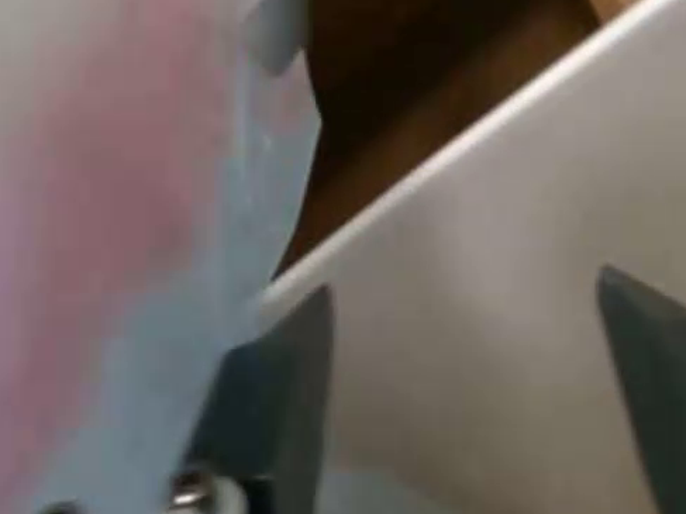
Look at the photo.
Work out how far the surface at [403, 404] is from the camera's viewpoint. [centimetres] I'd say 24.6 cm.
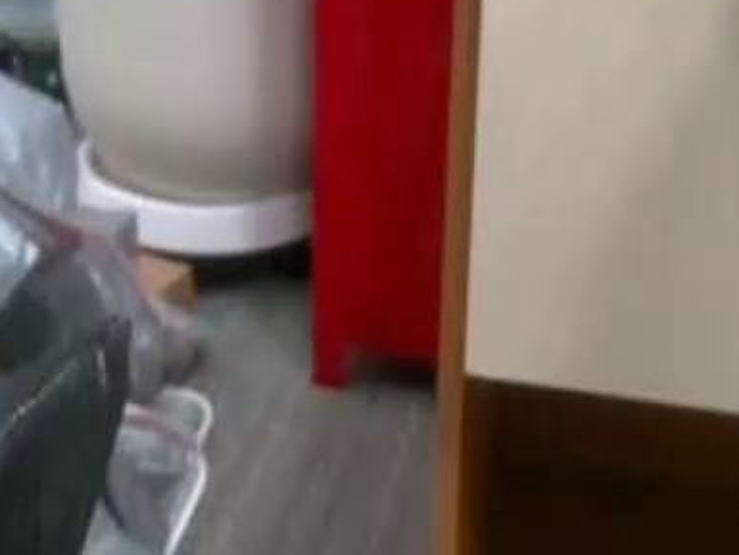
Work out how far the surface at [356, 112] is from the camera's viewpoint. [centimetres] I'd say 91.1 cm.
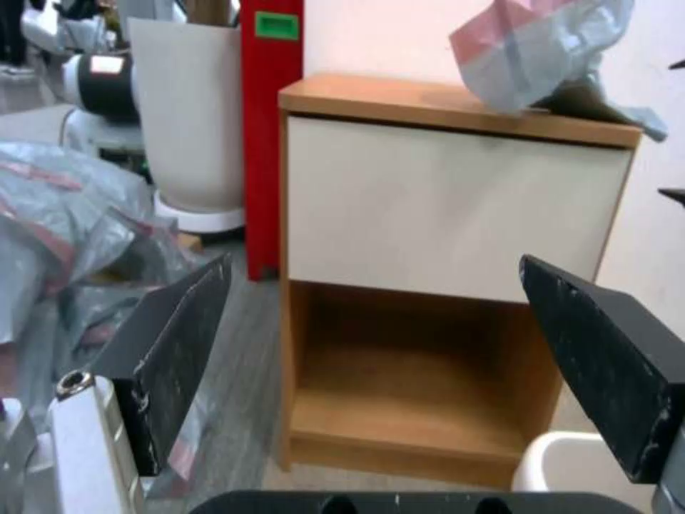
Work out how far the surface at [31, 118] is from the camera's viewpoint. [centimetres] I'd say 238.3 cm.
